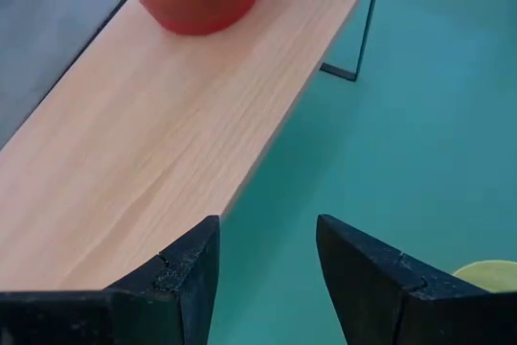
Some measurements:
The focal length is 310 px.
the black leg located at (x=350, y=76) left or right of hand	Right
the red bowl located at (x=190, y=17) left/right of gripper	Left
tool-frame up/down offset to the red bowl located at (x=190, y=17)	8.8 cm up
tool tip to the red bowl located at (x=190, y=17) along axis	16.6 cm
